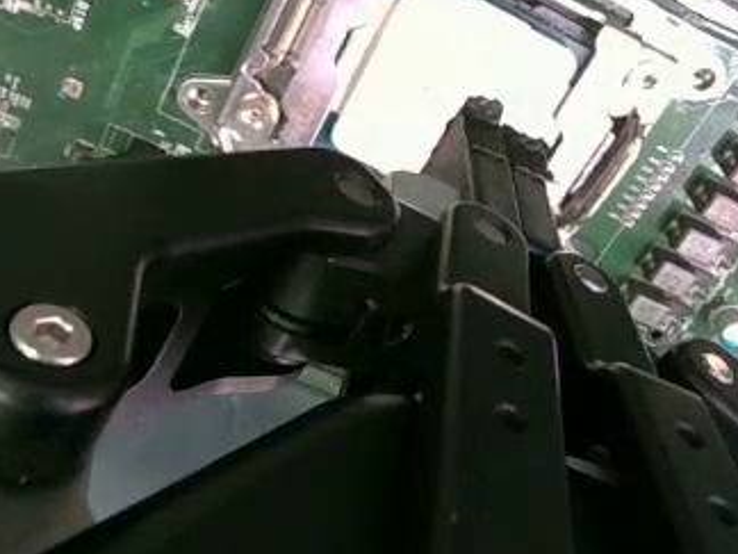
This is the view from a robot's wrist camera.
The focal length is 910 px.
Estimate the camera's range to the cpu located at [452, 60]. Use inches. About 7.1 in
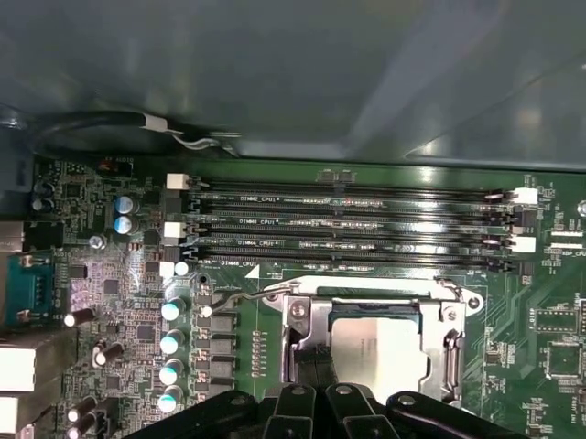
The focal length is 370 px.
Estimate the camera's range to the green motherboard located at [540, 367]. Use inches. About 6.7 in
